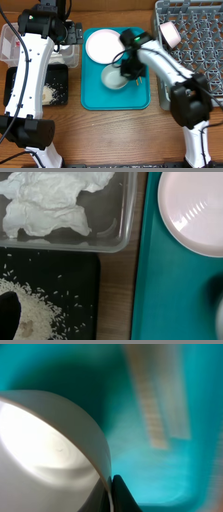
estimated depth of the black tray seen at (x=77, y=280) - 13.6 inches
